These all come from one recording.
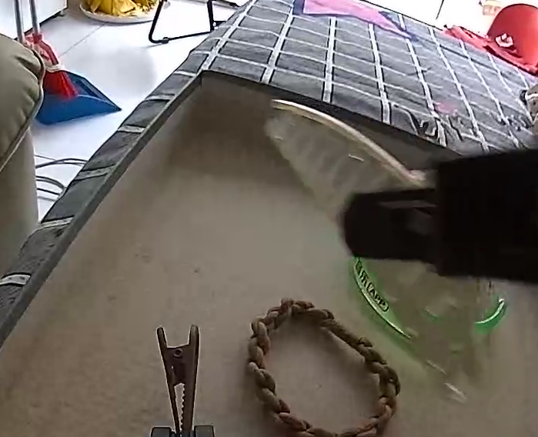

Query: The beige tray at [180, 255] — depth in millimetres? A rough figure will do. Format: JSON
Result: {"answer_mm": 189}
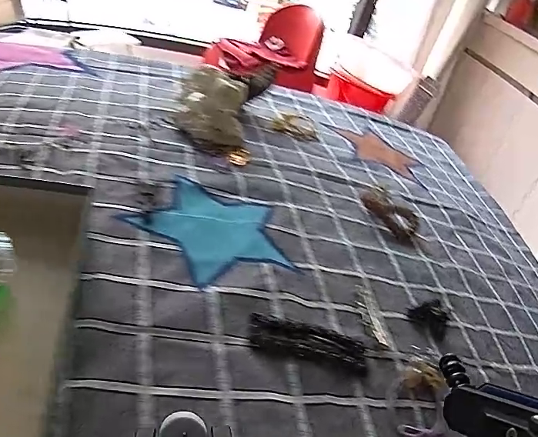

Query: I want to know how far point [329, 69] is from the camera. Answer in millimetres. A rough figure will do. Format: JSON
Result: {"answer_mm": 2162}
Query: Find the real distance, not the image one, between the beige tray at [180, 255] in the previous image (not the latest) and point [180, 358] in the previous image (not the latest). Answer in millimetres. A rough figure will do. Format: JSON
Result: {"answer_mm": 63}
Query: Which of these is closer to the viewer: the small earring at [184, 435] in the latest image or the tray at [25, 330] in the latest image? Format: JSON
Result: {"answer": "small earring"}
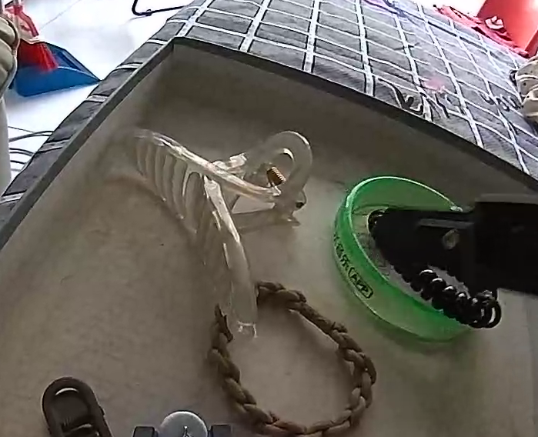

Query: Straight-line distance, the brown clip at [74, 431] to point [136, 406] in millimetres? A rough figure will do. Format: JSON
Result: {"answer_mm": 20}
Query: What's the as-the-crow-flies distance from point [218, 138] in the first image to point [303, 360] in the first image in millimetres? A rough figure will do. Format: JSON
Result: {"answer_mm": 131}
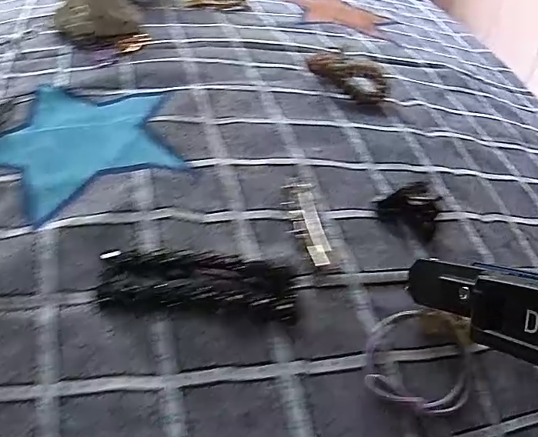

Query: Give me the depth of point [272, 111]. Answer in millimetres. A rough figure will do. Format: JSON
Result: {"answer_mm": 293}
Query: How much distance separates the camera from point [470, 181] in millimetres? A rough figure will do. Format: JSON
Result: {"answer_mm": 289}
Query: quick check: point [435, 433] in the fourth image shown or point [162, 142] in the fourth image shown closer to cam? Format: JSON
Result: {"answer": "point [435, 433] in the fourth image shown"}
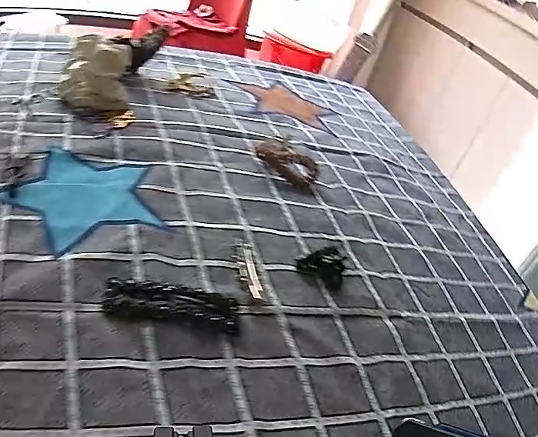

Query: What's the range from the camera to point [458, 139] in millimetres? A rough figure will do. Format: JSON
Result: {"answer_mm": 1817}
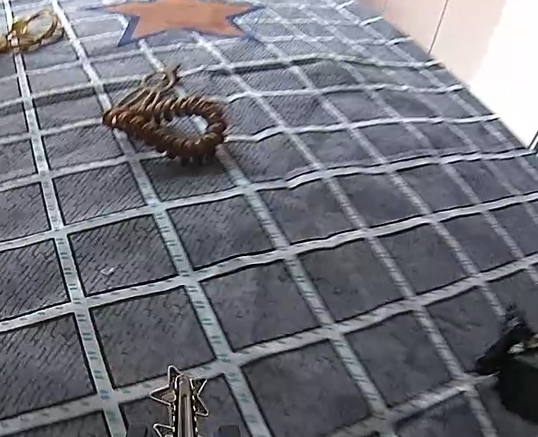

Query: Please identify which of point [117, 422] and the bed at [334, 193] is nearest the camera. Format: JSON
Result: {"answer": "point [117, 422]"}
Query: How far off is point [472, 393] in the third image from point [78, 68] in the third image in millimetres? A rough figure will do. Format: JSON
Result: {"answer_mm": 1287}
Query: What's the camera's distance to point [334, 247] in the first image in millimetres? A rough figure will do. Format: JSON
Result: {"answer_mm": 212}
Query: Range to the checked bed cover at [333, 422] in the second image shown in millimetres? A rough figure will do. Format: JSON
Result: {"answer_mm": 251}
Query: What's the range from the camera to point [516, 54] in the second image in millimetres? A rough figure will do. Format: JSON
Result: {"answer_mm": 1822}
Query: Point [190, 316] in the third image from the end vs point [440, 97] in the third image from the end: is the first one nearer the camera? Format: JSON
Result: {"answer": true}
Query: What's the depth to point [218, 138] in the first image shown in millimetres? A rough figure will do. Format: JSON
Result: {"answer_mm": 248}
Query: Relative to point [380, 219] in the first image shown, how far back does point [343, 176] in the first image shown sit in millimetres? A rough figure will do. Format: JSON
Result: {"answer_mm": 29}
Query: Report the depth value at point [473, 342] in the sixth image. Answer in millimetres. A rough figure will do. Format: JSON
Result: {"answer_mm": 188}
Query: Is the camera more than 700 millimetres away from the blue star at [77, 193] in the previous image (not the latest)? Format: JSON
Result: {"answer": false}
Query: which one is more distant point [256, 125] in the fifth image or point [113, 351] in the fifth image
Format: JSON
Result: {"answer": "point [256, 125] in the fifth image"}
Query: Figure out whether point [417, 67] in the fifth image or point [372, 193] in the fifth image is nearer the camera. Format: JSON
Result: {"answer": "point [372, 193] in the fifth image"}
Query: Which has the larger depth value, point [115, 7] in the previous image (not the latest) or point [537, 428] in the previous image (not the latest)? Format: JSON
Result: {"answer": "point [115, 7] in the previous image (not the latest)"}
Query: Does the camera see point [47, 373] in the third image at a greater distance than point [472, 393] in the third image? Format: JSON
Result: {"answer": false}
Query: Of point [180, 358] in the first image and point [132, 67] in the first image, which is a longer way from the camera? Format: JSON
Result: {"answer": "point [132, 67] in the first image"}
